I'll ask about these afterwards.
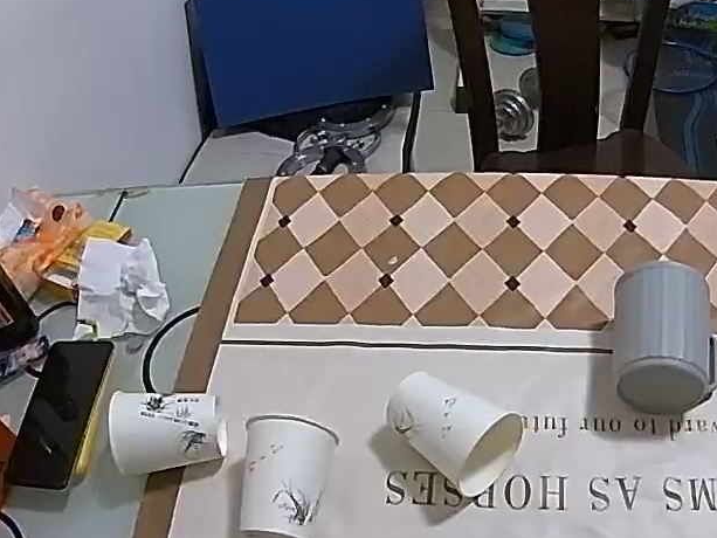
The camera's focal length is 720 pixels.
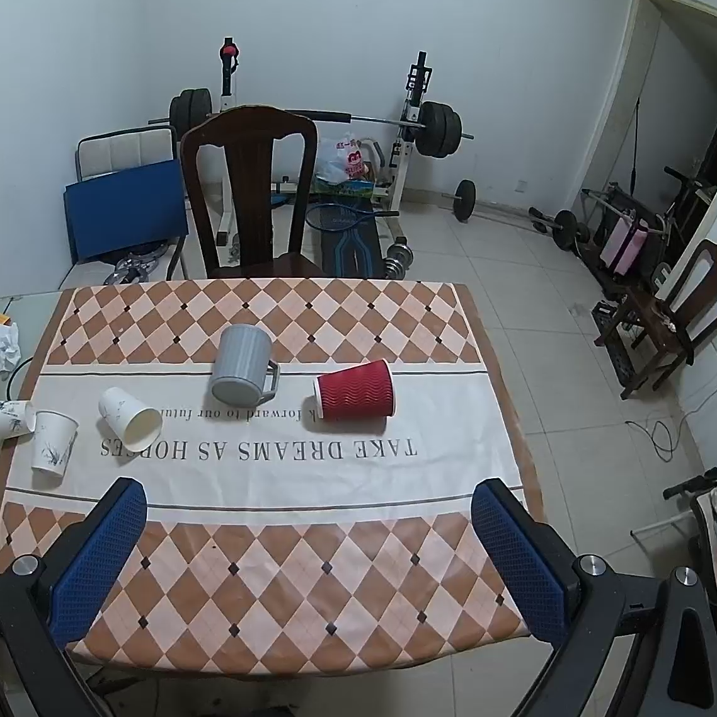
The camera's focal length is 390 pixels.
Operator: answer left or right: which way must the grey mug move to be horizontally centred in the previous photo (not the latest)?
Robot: left
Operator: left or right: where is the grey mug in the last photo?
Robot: left
